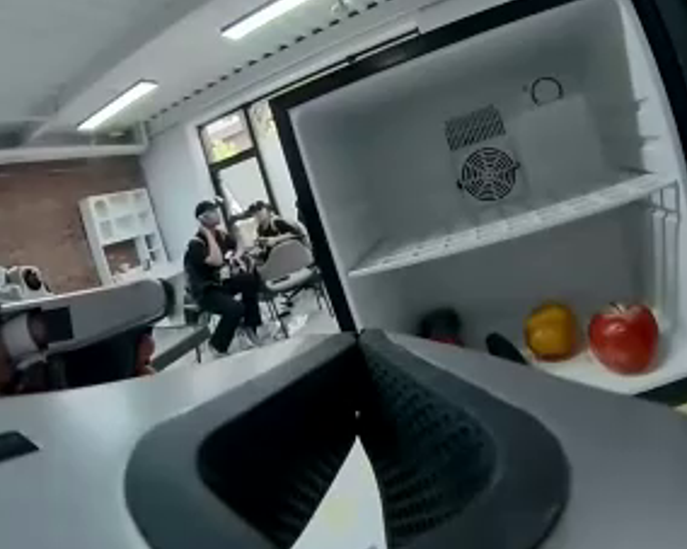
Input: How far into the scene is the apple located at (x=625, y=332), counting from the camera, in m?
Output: 0.35 m.
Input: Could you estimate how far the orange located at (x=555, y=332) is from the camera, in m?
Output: 0.44 m.
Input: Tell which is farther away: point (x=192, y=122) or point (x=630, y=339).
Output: Point (x=192, y=122).
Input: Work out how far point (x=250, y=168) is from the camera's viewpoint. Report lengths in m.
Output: 3.90 m.
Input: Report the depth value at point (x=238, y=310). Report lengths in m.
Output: 2.94 m.
